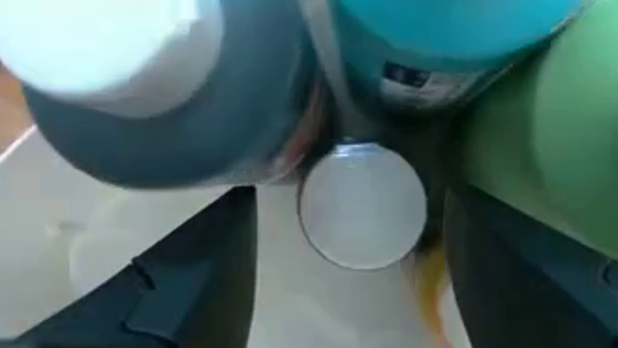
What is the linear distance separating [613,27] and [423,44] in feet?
0.092

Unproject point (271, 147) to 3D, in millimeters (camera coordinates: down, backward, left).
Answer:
(-5, -109, 7)

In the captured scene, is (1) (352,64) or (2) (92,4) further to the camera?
(1) (352,64)

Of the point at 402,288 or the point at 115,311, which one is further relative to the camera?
the point at 402,288

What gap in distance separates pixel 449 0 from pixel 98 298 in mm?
64

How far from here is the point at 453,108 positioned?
0.158m

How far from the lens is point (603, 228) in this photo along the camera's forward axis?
9.4cm

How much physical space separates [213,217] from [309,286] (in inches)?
5.83

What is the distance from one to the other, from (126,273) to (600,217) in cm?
6.8

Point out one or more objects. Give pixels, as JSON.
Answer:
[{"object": "white tray", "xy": [87, 277]}]

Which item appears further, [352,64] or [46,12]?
[352,64]

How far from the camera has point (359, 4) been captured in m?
0.097

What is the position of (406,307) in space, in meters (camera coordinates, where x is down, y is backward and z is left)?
(0.048, -0.229, -0.036)

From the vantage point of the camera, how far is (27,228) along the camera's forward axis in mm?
198

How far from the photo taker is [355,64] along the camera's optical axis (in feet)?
0.446

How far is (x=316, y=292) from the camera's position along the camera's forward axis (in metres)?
0.233

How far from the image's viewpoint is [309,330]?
0.766 ft

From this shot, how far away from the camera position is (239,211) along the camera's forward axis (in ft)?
0.302
